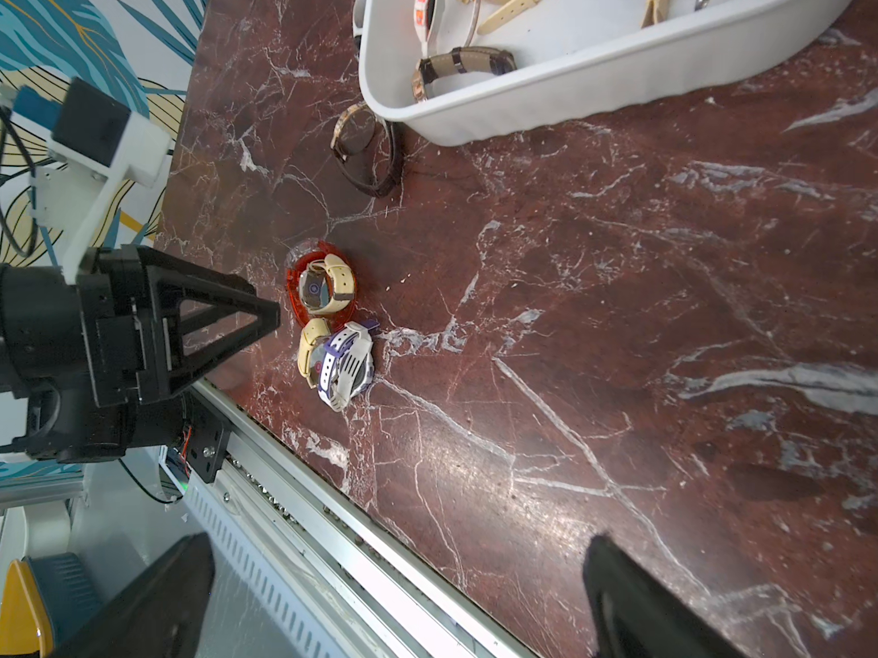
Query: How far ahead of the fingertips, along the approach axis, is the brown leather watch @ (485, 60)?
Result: Close to 239 millimetres.
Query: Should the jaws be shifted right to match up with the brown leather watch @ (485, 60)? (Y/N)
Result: Y
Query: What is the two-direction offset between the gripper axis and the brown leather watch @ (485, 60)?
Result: Move 60 millimetres to the right and 126 millimetres up.
